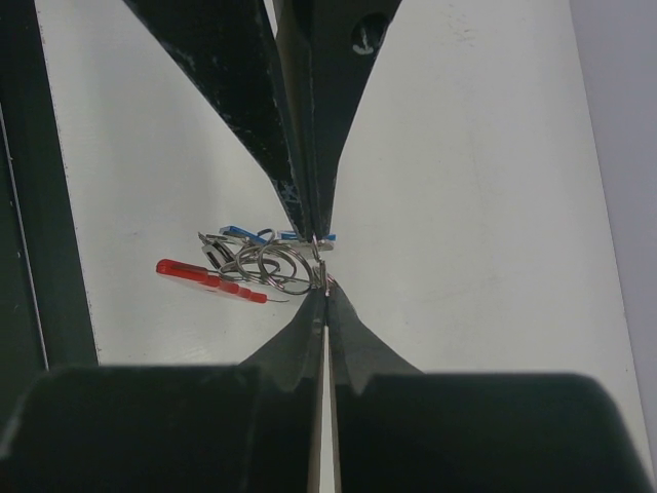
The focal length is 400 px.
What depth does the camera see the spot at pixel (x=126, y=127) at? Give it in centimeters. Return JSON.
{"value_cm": 34.2}
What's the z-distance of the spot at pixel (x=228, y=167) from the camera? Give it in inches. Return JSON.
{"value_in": 14.8}
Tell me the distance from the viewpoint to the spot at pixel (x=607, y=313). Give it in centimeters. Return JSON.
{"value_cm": 59.6}
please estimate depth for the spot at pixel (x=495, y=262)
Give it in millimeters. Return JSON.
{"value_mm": 507}
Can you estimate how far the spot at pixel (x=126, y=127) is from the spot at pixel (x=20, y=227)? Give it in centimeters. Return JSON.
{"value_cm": 11.5}
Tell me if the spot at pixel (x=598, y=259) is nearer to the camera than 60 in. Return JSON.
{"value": true}
